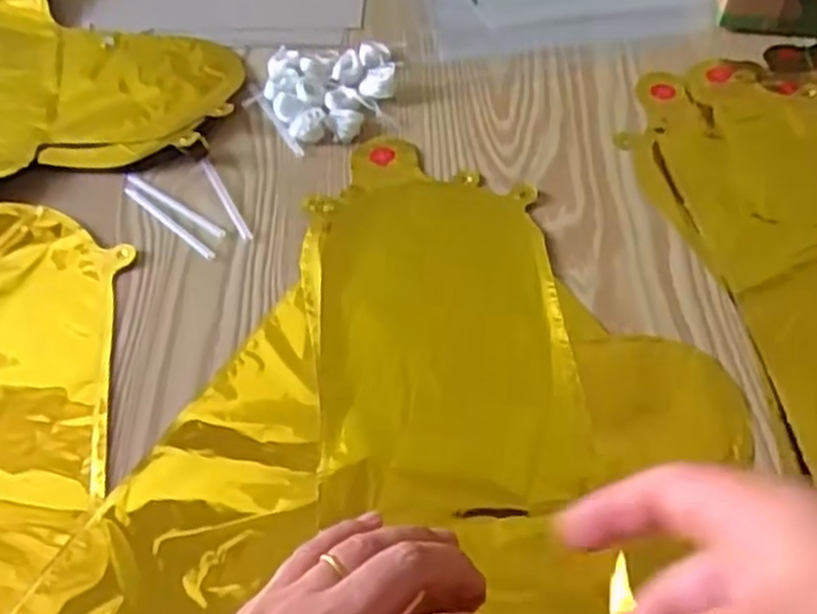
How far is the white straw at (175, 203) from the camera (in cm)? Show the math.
Edge pixels: (127, 175), (224, 236)
True size ≈ 6.8 cm
Size in pixels = √((224 - 127)² + (236 - 175)²) = 115 px
Focal length ≈ 820 px
Depth = focal length · true size / size in pixels = 820 · 6.8 / 115 = 48.5 cm
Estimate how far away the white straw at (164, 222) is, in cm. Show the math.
Edge pixels: (124, 187), (214, 258)
True size ≈ 6.6 cm
Size in pixels = √((214 - 124)² + (258 - 187)²) = 115 px
Depth = focal length · true size / size in pixels = 820 · 6.6 / 115 = 47.1 cm
